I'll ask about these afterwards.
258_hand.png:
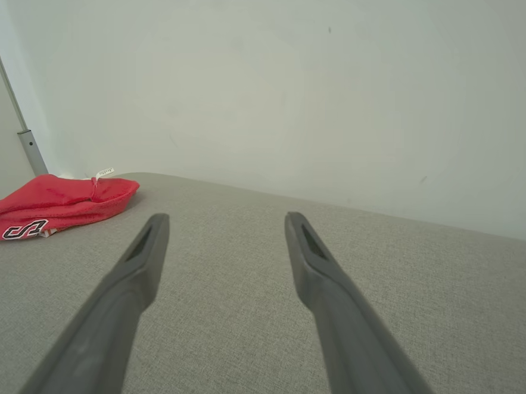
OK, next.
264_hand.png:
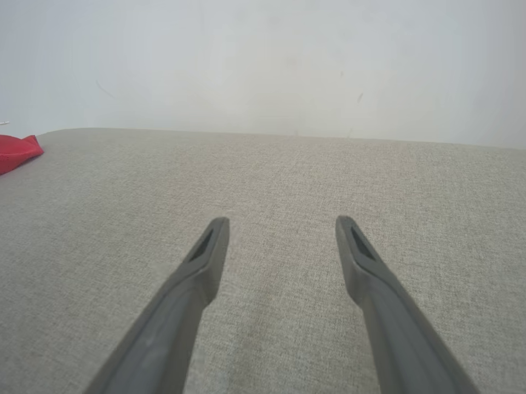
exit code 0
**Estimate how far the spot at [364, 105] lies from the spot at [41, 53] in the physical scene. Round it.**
74 centimetres

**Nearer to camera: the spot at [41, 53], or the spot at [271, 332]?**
The spot at [271, 332]

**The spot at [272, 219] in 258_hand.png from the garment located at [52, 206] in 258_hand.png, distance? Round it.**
32 centimetres

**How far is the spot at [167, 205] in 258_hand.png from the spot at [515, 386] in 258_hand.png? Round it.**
42 centimetres

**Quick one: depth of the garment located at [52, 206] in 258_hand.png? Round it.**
40 centimetres

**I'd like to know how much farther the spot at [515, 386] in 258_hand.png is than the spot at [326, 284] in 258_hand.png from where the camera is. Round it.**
12 centimetres

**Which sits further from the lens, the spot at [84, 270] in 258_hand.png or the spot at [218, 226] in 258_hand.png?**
The spot at [218, 226] in 258_hand.png

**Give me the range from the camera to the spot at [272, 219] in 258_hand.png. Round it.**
40 centimetres

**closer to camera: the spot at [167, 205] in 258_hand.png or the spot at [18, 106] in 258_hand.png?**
The spot at [167, 205] in 258_hand.png

